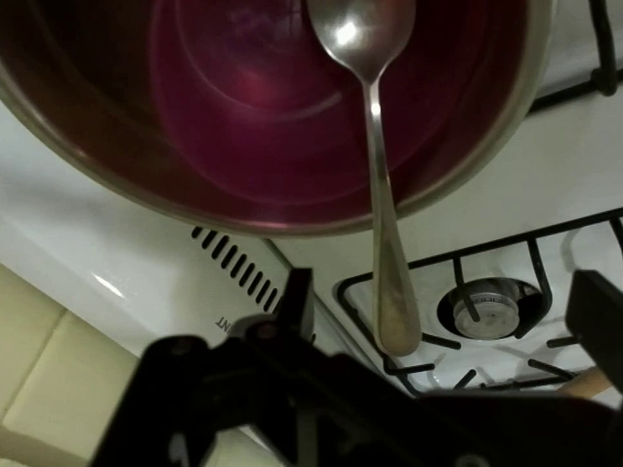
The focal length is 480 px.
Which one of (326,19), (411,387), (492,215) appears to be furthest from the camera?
(411,387)

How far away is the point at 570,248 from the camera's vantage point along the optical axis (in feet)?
1.170

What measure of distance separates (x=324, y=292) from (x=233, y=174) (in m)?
0.231

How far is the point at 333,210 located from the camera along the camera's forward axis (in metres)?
0.211

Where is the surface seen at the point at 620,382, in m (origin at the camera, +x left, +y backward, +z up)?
(-0.084, -0.124, -0.041)

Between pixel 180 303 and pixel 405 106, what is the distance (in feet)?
0.651

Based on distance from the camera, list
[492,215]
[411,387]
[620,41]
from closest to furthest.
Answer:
1. [620,41]
2. [492,215]
3. [411,387]

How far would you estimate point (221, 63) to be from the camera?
19.5cm

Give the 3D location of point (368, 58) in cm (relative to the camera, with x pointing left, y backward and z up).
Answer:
(-2.3, -18.8, 7.0)

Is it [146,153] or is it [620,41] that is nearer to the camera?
[146,153]

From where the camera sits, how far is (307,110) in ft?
0.683

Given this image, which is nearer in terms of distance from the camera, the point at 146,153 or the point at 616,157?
the point at 146,153

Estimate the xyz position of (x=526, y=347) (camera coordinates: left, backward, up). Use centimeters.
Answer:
(-21.3, -45.6, -11.3)

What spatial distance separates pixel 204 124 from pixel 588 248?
0.306 metres

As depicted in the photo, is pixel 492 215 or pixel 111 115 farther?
pixel 492 215

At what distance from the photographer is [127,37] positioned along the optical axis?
18.8cm

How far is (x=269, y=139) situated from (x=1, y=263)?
0.542 ft

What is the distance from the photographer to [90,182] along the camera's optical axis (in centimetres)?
27.1

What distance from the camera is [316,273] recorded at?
0.404 meters

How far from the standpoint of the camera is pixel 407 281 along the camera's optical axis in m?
0.210

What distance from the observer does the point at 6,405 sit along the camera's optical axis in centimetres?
27.4

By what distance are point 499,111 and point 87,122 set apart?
5.99 inches

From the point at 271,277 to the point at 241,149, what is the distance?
0.186 meters
